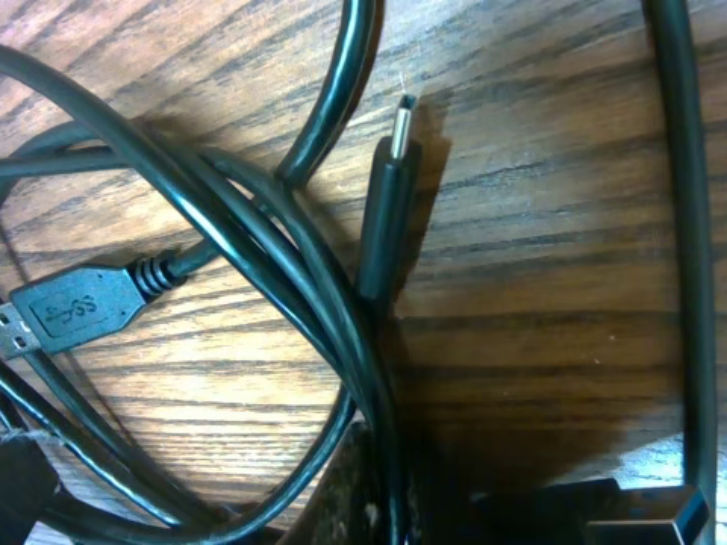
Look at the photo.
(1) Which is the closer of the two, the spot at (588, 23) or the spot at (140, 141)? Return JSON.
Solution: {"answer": "spot at (588, 23)"}
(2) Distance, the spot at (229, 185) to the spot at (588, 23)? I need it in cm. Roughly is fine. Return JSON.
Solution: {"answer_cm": 6}
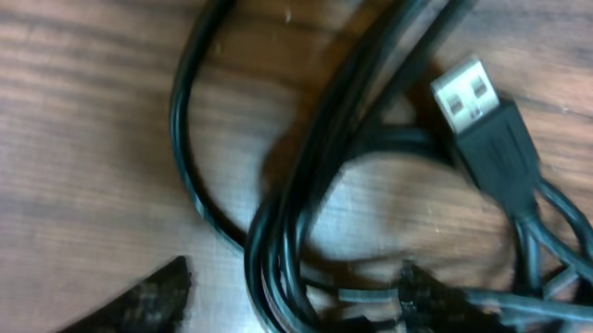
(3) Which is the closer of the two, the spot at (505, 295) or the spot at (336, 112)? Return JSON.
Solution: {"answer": "spot at (336, 112)"}
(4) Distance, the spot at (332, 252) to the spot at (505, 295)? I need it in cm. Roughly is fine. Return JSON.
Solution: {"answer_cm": 6}
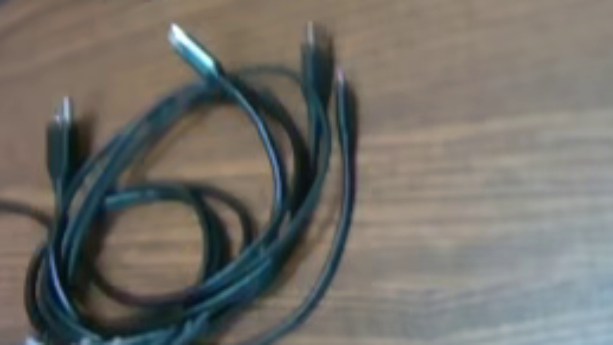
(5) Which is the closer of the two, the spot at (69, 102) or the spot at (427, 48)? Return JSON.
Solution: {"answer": "spot at (427, 48)"}
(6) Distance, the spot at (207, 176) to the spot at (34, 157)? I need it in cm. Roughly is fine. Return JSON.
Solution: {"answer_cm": 11}
